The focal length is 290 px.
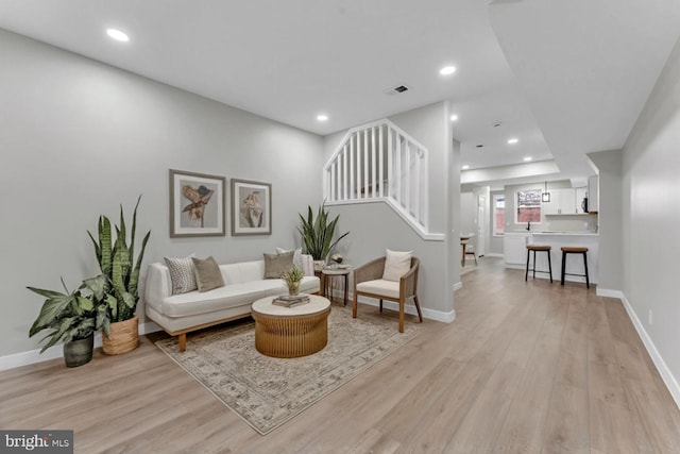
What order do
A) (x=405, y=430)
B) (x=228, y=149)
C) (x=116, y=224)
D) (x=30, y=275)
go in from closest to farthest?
(x=405, y=430), (x=30, y=275), (x=116, y=224), (x=228, y=149)

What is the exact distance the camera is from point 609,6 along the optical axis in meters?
1.65

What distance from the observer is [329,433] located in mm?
1703

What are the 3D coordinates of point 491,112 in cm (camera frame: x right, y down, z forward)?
(214, -162, 409)

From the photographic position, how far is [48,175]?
2.66m

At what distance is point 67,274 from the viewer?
2764 millimetres

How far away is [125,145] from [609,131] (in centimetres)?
593

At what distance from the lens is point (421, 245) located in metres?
3.95

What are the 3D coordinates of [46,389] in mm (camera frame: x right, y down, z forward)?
(-2184, 1208, 2154)

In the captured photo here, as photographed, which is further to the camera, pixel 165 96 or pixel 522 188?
pixel 522 188

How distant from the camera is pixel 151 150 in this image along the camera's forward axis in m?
3.30

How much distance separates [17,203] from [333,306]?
140 inches

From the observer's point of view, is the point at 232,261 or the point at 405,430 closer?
the point at 405,430

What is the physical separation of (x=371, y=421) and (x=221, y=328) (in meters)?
2.27

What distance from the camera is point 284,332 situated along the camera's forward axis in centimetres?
263

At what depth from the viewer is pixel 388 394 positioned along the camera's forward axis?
82.4 inches

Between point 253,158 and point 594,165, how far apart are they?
575 centimetres

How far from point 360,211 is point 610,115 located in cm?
321

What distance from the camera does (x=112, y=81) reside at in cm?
302

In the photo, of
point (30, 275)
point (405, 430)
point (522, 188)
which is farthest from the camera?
point (522, 188)

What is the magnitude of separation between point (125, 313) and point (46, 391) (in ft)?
2.64

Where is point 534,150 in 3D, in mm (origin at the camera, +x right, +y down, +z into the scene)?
(4102, -1610, 6098)

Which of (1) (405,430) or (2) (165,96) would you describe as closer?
(1) (405,430)
